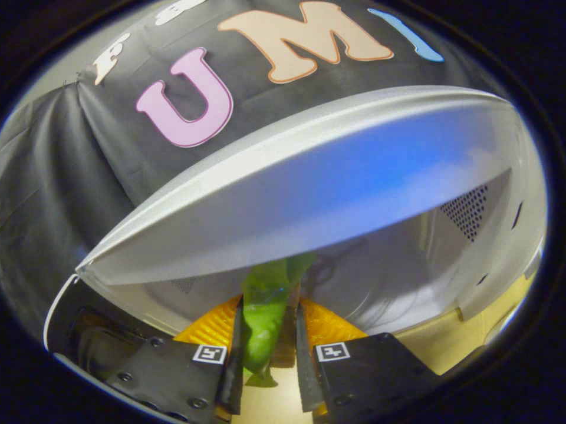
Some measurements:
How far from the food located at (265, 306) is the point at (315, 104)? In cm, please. roughly 43.7 cm
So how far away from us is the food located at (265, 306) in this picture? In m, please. Approximately 0.104 m.
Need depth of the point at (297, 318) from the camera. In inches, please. About 3.8 in from the camera.
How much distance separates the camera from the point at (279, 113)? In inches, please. It's roughly 15.0 in from the lens.
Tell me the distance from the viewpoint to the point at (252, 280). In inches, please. 4.5 in or so.
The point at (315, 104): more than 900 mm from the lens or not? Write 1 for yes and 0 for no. 0
